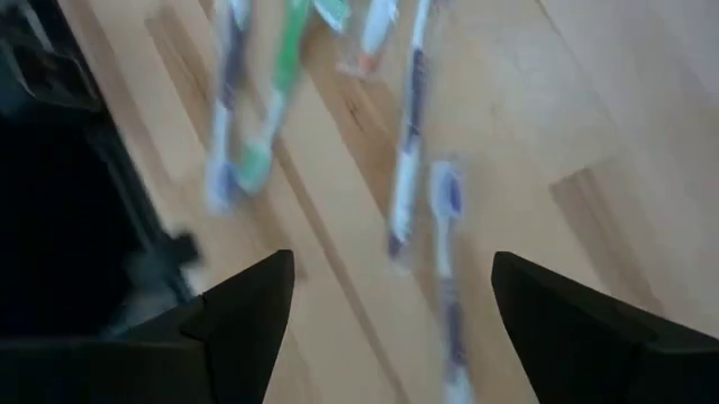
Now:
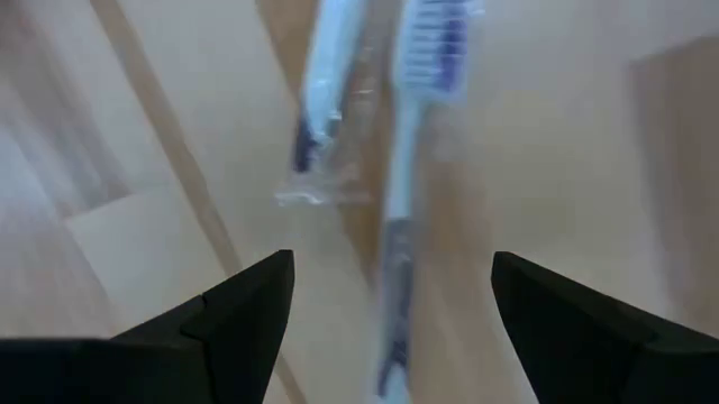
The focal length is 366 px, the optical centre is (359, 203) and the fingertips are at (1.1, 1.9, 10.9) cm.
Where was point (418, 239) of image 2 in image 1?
[457, 288]
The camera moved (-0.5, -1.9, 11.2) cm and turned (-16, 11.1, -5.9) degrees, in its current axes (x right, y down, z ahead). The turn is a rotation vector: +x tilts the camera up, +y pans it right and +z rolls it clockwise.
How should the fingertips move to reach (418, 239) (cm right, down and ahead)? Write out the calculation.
In image 1: (457, 288)
Lens distortion: small
With the camera's turn undone = (457, 288) rotated by (16, -11.1, 5.9) degrees = (378, 189)
Disparity in y = 189 - 239 = -50 px
Pixels from centre = 189 - 203 = -14 px
Depth = (focal length * move down - pixels from centre * move ahead) / disparity = (366 * (-1.9) - (-14) * 11.2) / (-50) = (-695.4 - (-156.8)) / (-50) = -538.6 / (-50) = 10.8 cm
Right of the camera = (x - centre x) * depth / focal length = (418 - 359) * 10.8 / 366 = 1.7 cm
Down from the camera = (y - centre y) * depth / focal length = (239 - 203) * 10.8 / 366 = 1.1 cm
Offset = (right, down, depth) - fingertips = (1.7, 1.1, 10.8) - (1.1, 1.9, 10.9) = (0.6, -0.8, -0.1) cm
Between the fingers? yes
